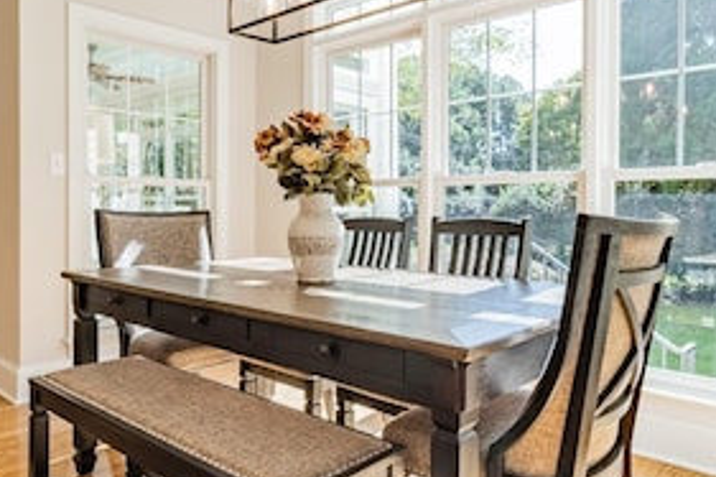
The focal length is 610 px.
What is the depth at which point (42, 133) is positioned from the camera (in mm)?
3349

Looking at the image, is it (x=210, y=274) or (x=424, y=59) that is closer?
(x=210, y=274)

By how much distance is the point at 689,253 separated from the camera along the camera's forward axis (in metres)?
2.51

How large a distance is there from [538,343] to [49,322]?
2875mm

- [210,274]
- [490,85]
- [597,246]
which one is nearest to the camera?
[597,246]

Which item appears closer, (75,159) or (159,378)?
(159,378)

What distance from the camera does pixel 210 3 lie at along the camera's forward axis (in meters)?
4.12

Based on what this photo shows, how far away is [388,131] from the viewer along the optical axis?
3.70 meters

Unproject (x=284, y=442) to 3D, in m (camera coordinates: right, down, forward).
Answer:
(-0.16, 0.45, 1.39)

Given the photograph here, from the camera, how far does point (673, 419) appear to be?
247 centimetres

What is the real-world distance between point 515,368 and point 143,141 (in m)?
3.22

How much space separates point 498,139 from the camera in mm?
3130

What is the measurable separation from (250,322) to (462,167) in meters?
1.95

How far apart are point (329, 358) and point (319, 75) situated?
291 centimetres

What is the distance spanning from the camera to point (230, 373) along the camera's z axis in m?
3.55

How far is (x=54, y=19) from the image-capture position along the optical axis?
11.0 ft

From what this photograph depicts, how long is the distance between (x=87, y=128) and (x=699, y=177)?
10.4 feet

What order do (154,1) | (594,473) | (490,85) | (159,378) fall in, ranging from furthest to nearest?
(154,1) → (490,85) → (159,378) → (594,473)

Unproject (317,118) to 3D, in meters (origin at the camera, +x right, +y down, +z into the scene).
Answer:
(-0.13, -0.40, 2.05)

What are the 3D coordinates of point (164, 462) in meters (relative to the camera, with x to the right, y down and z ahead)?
(-0.45, 0.52, 1.46)

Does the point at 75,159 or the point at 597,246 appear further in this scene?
the point at 75,159

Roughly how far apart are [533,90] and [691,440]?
1.68 metres

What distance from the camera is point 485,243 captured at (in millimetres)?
2396
